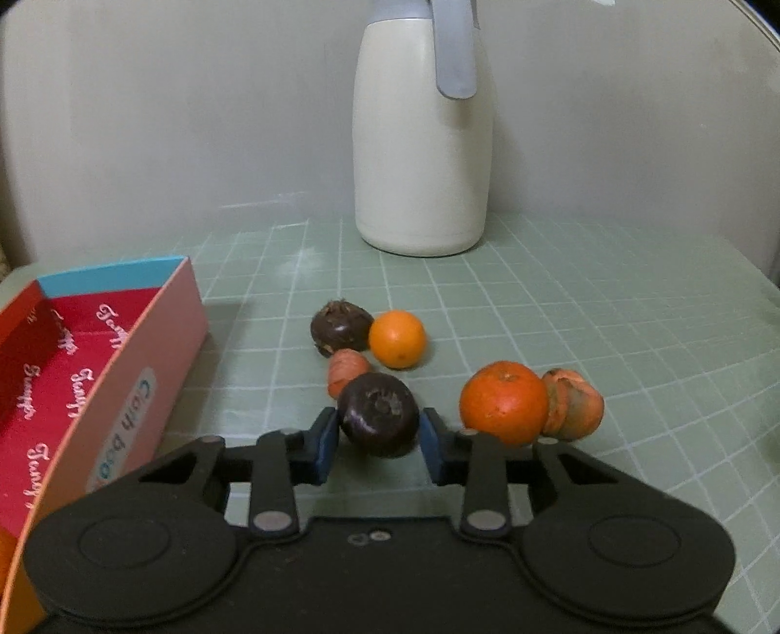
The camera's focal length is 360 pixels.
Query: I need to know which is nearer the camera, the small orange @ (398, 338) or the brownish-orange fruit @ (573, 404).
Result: the brownish-orange fruit
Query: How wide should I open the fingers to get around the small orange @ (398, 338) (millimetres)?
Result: 31 mm
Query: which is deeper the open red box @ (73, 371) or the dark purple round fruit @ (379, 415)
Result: the open red box
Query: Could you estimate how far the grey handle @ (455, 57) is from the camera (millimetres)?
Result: 179 mm
